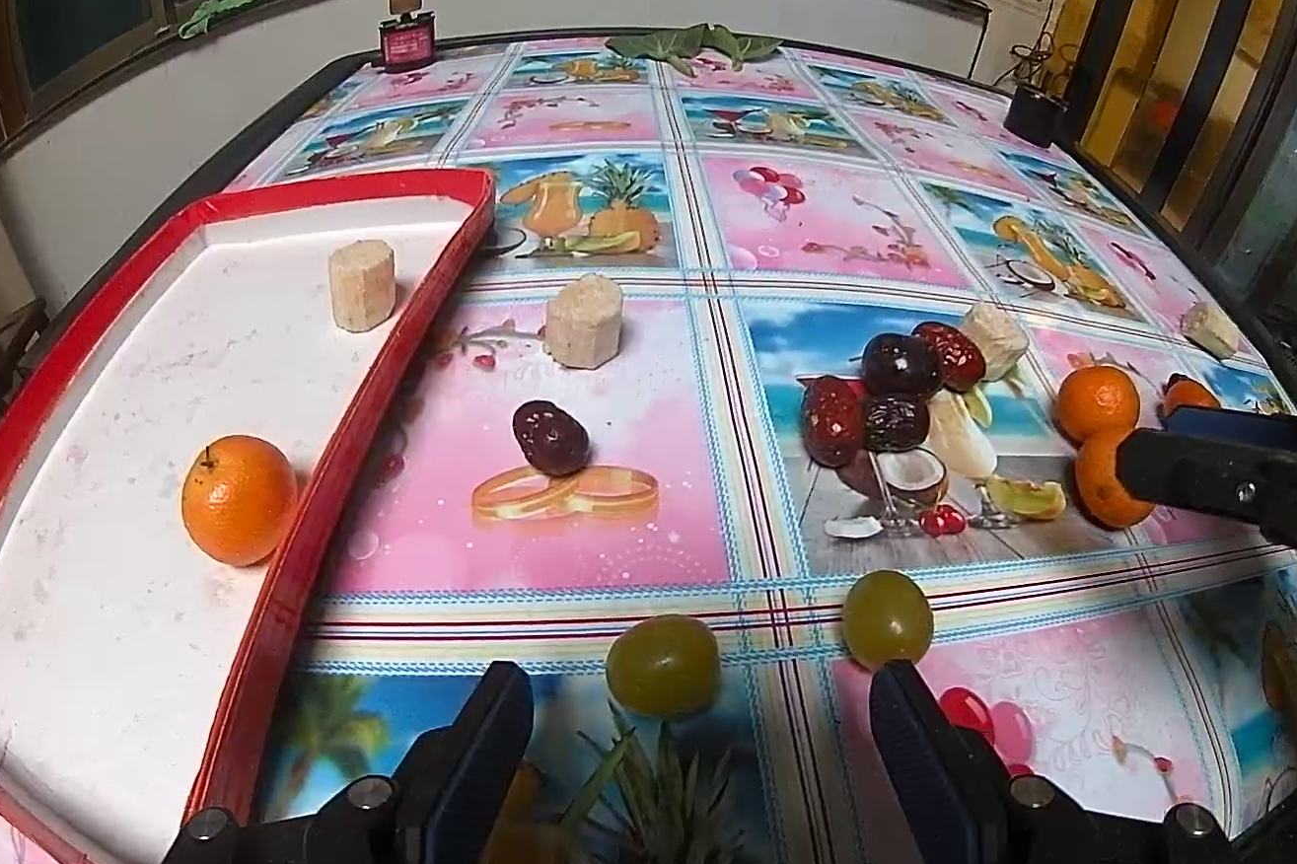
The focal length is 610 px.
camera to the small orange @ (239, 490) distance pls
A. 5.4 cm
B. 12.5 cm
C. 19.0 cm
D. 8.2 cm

B.

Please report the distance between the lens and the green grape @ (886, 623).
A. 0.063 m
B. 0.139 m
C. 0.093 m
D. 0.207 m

B.

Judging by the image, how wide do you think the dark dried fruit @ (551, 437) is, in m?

0.018 m

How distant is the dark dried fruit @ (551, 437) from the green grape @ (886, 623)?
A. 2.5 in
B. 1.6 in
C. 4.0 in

C.

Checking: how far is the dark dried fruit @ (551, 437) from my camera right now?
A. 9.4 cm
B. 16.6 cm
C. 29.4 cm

B.

